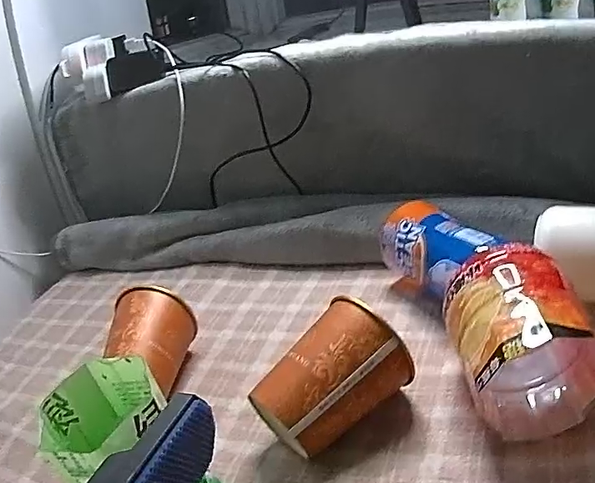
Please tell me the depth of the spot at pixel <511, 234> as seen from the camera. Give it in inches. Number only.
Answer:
15.5
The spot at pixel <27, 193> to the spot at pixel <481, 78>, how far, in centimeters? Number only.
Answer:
59.0
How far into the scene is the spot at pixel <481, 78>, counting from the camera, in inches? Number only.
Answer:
16.1
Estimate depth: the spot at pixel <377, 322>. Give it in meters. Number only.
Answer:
0.292
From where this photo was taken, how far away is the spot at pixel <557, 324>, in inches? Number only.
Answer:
8.9
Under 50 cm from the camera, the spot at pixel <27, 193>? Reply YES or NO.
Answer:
NO.
